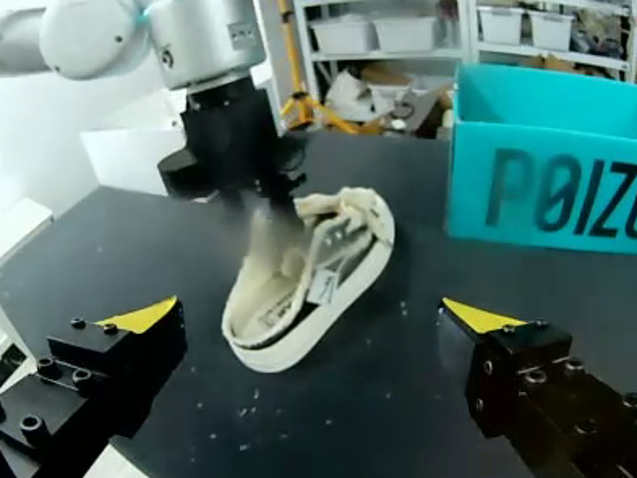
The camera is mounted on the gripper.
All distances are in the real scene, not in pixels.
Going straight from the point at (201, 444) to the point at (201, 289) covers 0.203 m.
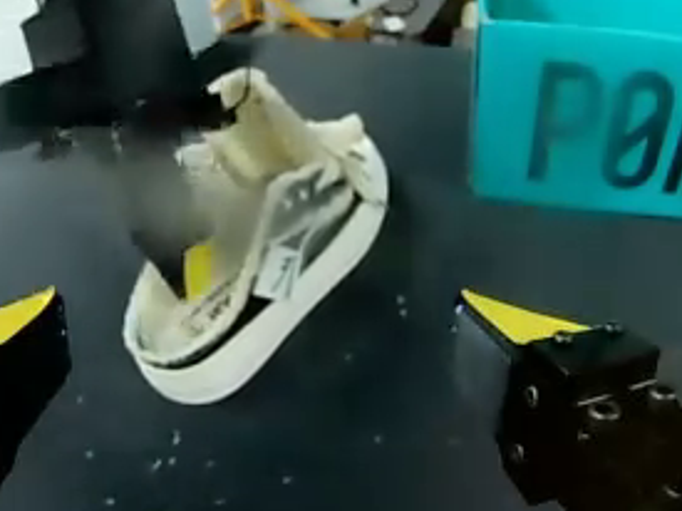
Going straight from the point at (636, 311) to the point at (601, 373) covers 0.304 m.
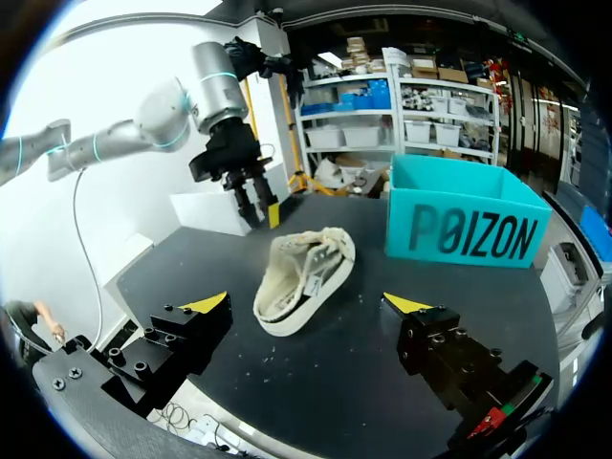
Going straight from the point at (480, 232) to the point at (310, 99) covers 2.721 m.
